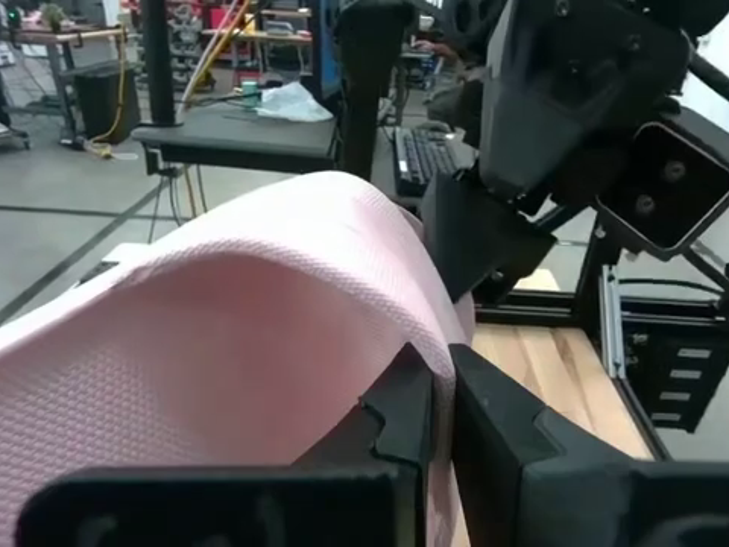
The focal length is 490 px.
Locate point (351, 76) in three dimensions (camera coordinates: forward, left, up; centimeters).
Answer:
(52.7, 1.3, 21.0)

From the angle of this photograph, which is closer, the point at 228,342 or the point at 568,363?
the point at 228,342

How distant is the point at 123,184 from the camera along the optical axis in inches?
135.97

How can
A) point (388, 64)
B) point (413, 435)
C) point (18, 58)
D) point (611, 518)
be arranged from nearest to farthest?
point (611, 518)
point (413, 435)
point (388, 64)
point (18, 58)

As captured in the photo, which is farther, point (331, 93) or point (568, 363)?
point (331, 93)

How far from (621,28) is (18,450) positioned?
0.658ft

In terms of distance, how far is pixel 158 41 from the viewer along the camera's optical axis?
3.095 feet

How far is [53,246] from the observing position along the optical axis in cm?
266.2

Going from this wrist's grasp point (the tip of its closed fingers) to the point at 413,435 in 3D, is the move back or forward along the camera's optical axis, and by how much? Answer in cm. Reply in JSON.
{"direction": "back", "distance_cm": 4.4}

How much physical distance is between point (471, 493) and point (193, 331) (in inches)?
3.60

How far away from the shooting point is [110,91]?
159.53 inches

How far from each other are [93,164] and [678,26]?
424.1 cm

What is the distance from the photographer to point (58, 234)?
108.90 inches

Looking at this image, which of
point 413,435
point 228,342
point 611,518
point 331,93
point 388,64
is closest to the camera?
point 611,518

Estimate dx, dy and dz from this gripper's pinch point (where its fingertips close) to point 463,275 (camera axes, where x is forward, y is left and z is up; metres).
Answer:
(0.066, -0.020, 0.019)

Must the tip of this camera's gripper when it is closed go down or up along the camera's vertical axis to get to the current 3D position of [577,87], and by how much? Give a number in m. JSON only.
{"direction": "up", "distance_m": 0.081}

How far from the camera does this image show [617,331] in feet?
2.070

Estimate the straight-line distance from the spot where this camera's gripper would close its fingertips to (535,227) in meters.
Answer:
0.109

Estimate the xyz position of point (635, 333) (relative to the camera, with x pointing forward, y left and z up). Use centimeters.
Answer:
(70.8, -40.3, -8.9)

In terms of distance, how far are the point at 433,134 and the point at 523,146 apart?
117.7cm

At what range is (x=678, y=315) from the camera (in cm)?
71.1

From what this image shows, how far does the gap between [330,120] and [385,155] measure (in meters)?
0.151

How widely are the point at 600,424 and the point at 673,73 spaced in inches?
19.25

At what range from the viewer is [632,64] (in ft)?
0.495

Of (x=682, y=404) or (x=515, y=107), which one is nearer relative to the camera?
(x=515, y=107)

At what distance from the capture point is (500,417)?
2.72 inches

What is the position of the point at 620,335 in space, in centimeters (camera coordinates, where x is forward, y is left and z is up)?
(63.0, -33.8, -8.1)
